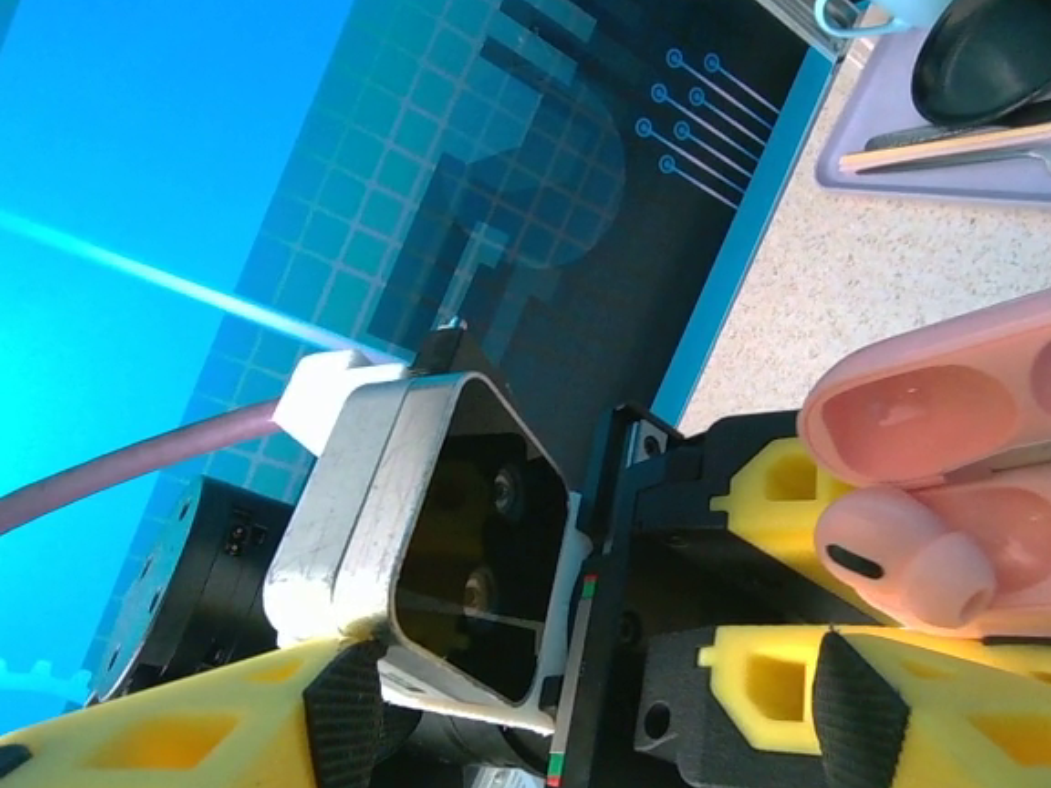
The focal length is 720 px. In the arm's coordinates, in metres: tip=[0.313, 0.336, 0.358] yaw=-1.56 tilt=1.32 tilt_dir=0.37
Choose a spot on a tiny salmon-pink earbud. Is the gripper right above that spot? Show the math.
Tiny salmon-pink earbud: at (926, 573)
Spot straight below the gripper: (782, 712)
Offset right in the picture ≈ 0.032 m
Offset up in the picture ≈ 0.009 m
Picture right, in the arm's axes = (cos(yaw), sin(yaw)) = (cos(-1.56), sin(-1.56)) = (0.011, -1.000)
Picture up, in the arm's axes = (-sin(yaw), cos(yaw)) = (1.000, 0.011)
Move = offset right * picture right + offset up * picture up = 0.032 * (0.011, -1.000) + 0.009 * (1.000, 0.011) = (0.009, -0.032) m
Target = tip + move = (0.313, 0.336) + (0.009, -0.032) = (0.322, 0.304) m
Distance to move = sqrt(0.009^2 + (-0.032)^2) = 0.033 m
Lined up (within 0.02 m)? 0.033 >= 0.02, so no
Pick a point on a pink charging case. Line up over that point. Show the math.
Pink charging case: at (998, 433)
Spot straight below the gripper: (782, 712)
Offset right in the picture ≈ 0.045 m
Offset up in the picture ≈ 0.025 m
Picture right, in the arm's axes = (cos(yaw), sin(yaw)) = (cos(-1.56), sin(-1.56)) = (0.011, -1.000)
Picture up, in the arm's axes = (-sin(yaw), cos(yaw)) = (1.000, 0.011)
Move = offset right * picture right + offset up * picture up = 0.045 * (0.011, -1.000) + 0.025 * (1.000, 0.011) = (0.025, -0.045) m
Target = tip + move = (0.313, 0.336) + (0.025, -0.045) = (0.338, 0.291) m
Distance to move = sqrt(0.025^2 + (-0.045)^2) = 0.051 m
Lined up already (within 0.02 m)? 0.051 >= 0.02, so no
